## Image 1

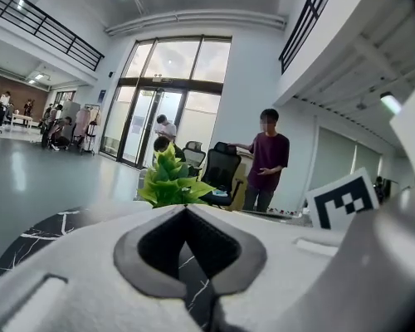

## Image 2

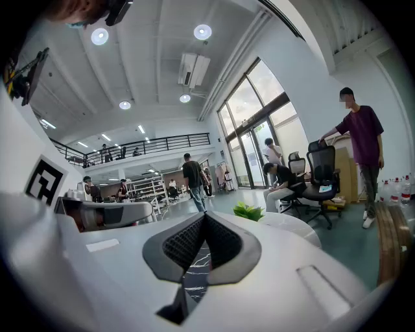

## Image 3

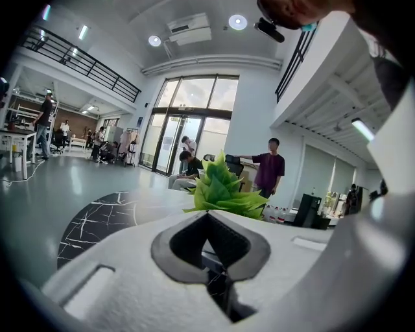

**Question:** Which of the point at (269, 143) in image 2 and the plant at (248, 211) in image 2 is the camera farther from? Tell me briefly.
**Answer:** The more distant is the point at (269, 143) in image 2.

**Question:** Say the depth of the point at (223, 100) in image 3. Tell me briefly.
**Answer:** It's roughly 3.14 m from the lens.

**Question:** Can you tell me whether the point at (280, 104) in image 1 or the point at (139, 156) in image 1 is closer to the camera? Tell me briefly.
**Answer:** Closer: the point at (280, 104) in image 1

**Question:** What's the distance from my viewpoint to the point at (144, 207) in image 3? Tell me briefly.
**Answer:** It's 0.39 m away.

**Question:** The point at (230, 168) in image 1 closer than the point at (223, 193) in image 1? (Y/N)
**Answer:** N

